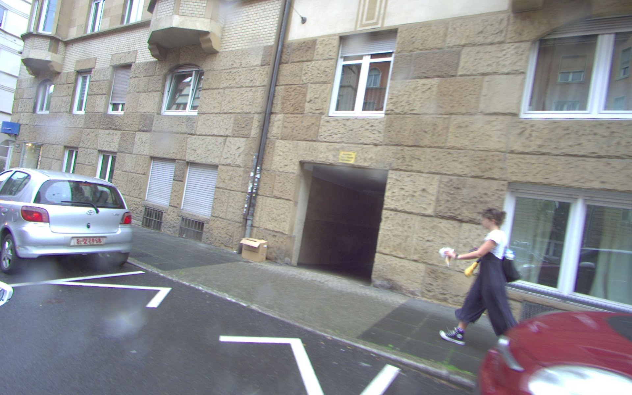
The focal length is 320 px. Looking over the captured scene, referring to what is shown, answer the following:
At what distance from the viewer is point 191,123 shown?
968cm

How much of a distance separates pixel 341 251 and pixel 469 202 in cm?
638

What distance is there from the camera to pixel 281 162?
7.85 meters

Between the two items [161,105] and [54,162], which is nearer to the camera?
[161,105]

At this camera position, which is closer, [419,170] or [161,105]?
[419,170]

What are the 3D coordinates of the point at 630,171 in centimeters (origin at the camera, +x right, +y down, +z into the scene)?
(448, -47, 464)

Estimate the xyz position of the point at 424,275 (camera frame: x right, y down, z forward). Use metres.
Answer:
(1.98, 1.23, 6.00)

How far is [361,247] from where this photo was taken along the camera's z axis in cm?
1312

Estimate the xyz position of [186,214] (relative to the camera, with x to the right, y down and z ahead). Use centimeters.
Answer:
(-382, 24, 950)

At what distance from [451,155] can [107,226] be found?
19.7 feet

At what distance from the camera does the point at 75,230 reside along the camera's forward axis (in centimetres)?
490

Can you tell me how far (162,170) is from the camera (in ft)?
34.4

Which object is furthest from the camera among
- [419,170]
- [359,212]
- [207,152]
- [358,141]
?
[359,212]

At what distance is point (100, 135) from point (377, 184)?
1062cm

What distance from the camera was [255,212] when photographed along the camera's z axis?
26.7 ft

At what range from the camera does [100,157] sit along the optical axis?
1257cm

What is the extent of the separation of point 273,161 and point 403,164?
3204mm

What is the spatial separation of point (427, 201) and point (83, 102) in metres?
14.7

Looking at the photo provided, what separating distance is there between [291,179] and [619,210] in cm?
604

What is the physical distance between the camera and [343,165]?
700 centimetres

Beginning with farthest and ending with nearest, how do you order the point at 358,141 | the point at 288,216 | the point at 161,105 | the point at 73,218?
the point at 161,105 > the point at 288,216 > the point at 358,141 > the point at 73,218

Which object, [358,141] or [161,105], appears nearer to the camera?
[358,141]

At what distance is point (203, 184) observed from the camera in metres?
9.39
